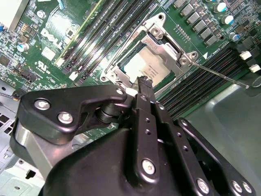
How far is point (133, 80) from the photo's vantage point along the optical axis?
19.3 centimetres

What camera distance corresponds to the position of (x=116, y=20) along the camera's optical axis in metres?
0.164

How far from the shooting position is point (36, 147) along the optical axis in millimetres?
66

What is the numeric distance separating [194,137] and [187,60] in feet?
0.331

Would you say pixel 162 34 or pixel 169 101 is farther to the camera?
pixel 169 101

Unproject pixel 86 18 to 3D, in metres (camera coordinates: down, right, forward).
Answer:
(-0.081, -0.045, 0.166)

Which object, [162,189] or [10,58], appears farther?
[10,58]

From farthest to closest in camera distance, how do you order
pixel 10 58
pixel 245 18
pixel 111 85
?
1. pixel 10 58
2. pixel 245 18
3. pixel 111 85

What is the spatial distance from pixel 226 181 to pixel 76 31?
7.11 inches

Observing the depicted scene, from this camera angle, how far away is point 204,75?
19.0cm

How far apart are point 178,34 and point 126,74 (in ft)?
0.235

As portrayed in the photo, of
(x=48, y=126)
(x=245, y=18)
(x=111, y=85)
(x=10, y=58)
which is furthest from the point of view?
(x=10, y=58)

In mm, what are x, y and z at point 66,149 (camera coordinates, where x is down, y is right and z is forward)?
(22, -27, 69)

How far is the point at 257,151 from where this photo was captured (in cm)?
13.9

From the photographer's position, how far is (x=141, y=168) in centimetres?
6.2

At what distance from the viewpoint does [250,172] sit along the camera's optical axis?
0.131 metres

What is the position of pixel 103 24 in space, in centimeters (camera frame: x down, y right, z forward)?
(-7.5, -2.7, 16.6)

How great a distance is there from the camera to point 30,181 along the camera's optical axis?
176 millimetres

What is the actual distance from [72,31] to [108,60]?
0.049m

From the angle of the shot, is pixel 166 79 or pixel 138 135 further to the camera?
pixel 166 79

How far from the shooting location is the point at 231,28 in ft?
0.546

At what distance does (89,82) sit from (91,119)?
10.4 cm

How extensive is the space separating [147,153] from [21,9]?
18.3cm
